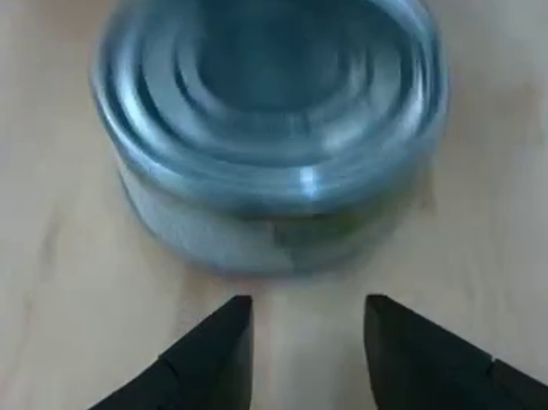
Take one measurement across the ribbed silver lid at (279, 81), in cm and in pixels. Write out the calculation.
True span ≈ 8.0 cm
Endpoints: (91, 81), (445, 81)
Span in pixels = 445 - 91 = 354 px
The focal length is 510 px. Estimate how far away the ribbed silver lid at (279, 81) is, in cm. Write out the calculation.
Depth = focal length · true span / span in pixels = 510 · 8.0 / 354 = 11.5 cm
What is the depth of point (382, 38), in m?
0.122
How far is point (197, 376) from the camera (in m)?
0.069
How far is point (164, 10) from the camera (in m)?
0.122
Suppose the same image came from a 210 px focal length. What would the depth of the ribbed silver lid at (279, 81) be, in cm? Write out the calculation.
Depth = focal length · true span / span in pixels = 210 · 8.0 / 354 = 4.7 cm
